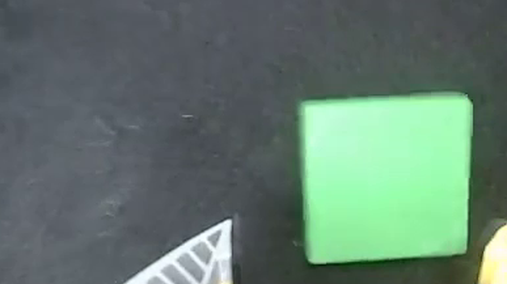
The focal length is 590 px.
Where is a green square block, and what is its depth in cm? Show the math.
Location: (385, 178)
Endpoints: (301, 182), (469, 174)
Size in the image = sqrt((469 - 301)^2 + (182 - 174)^2) = 168 px
Actual size: about 3.8 cm
Distance = focal length * actual size / size in the image = 590 * 3.8 / 168 = 13.3 cm
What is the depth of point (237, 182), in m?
0.142
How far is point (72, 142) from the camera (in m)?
0.138
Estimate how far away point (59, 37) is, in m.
0.134
